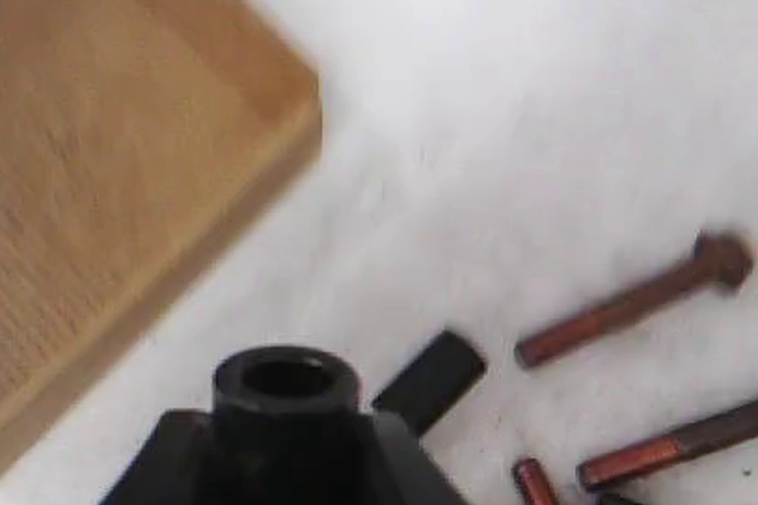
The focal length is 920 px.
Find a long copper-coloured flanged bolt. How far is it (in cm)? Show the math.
Position in the image: (719, 259)
Edge pixels: (545, 328), (749, 250)
Apparent size = √((749 − 545)² + (328 − 250)²) = 218 px
Actual size ≈ 6.3 cm
Distance = focal length × actual size / apparent size = 920 × 6.3 / 218 = 26.6 cm
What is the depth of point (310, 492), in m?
0.098
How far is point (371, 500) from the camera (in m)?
0.099
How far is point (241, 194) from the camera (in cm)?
28.4
